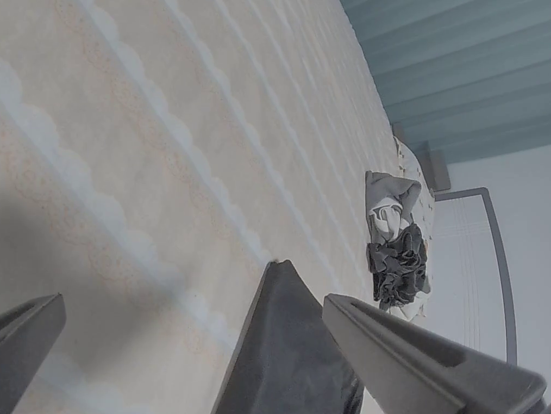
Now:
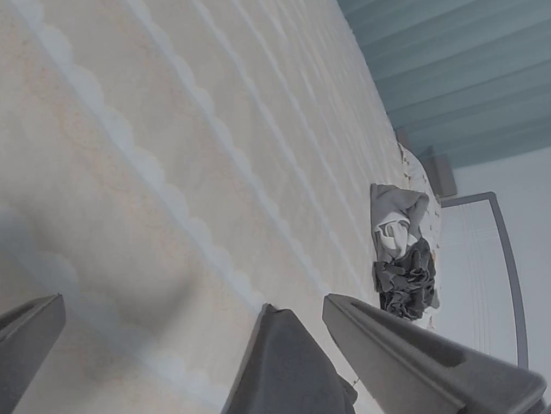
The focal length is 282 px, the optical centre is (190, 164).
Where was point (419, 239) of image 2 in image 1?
[411, 224]
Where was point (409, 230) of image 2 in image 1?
[402, 215]
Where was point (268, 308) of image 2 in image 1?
[272, 265]
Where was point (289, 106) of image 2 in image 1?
[292, 92]
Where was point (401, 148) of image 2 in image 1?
[396, 141]
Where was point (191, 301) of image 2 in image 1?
[213, 248]
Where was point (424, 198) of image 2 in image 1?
[417, 186]
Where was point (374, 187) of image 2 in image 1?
[369, 174]
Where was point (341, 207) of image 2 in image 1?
[338, 187]
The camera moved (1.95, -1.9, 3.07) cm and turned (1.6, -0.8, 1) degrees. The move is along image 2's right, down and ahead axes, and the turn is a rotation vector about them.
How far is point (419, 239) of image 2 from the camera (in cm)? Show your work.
Match in image 1: (411, 224)
Lens distortion: too large to triangulate
Depth ≈ 46.6 cm
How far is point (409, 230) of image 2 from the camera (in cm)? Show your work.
Match in image 1: (402, 215)
Lens distortion: too large to triangulate
Depth ≈ 47.6 cm
